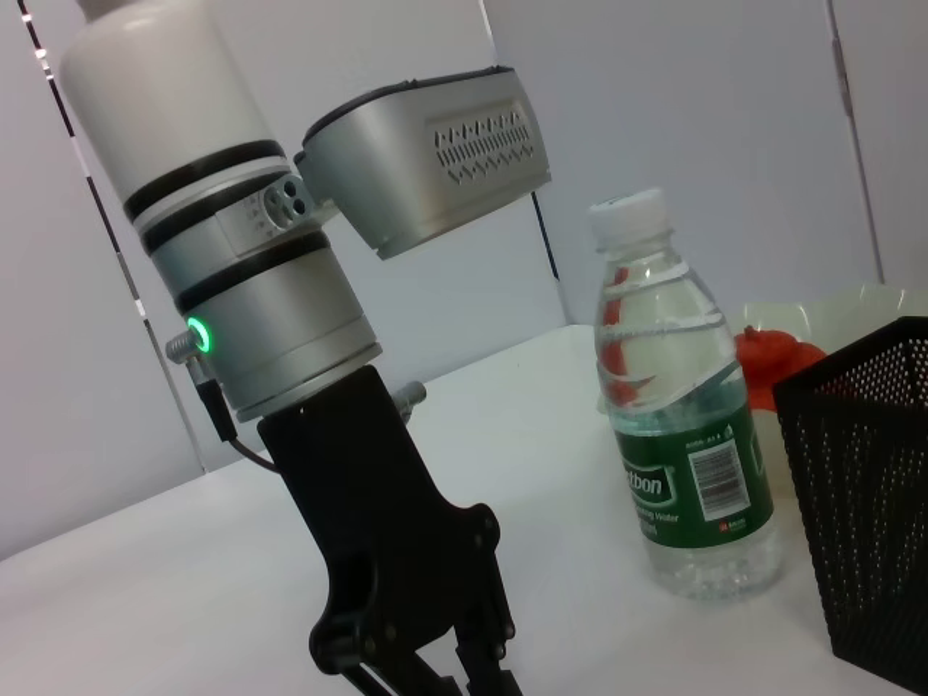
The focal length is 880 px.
Q1. open gripper how much for the bottle near 672,380 (cm)?
A1. 5.8

Q2. What's the camera depth reading for the cap near 635,218 (cm)?
A2. 35.5

Q3. How far is the bottle near 672,380 from me, looking through this camera (cm)?
A3. 36.0

